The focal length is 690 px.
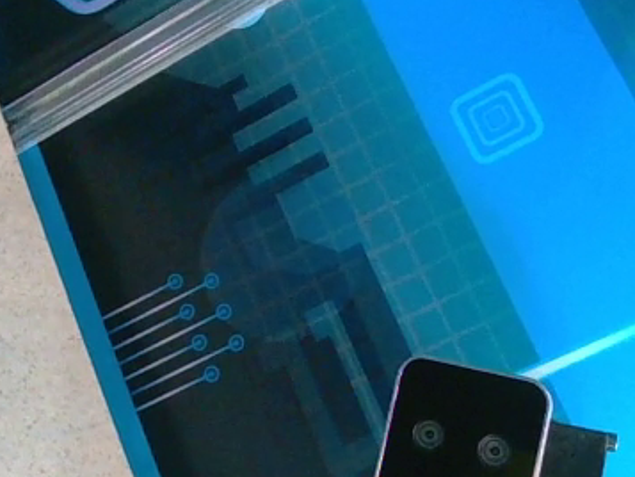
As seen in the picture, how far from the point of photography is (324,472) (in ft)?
2.266

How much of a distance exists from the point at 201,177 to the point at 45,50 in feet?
0.695

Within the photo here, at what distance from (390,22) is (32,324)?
47.2 cm

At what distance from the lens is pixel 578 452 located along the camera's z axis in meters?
0.176

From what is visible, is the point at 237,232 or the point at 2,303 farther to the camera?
the point at 237,232

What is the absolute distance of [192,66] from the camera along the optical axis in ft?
2.660

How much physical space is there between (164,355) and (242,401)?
0.344ft

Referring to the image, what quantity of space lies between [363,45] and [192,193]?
24.7cm

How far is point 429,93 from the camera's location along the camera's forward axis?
0.722 m

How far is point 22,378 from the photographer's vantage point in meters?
0.606

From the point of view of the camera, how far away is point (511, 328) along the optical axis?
0.661m

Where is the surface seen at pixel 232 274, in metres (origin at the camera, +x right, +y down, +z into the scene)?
(-0.092, 0.040, 0.756)

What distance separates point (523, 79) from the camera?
2.278 ft

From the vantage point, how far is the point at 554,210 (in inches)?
26.23

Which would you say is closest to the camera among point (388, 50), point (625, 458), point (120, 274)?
point (625, 458)

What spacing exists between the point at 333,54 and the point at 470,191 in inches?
8.42

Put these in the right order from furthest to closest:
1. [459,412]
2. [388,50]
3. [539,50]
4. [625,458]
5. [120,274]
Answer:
[120,274] → [388,50] → [539,50] → [625,458] → [459,412]

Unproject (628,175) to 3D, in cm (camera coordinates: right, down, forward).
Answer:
(29.8, -6.1, 65.0)

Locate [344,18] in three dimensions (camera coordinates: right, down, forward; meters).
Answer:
(0.030, -0.237, 0.763)

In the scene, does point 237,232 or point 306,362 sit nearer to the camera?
point 306,362

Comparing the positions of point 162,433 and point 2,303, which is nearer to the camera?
point 2,303

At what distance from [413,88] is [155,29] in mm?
295

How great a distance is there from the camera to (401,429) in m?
0.188
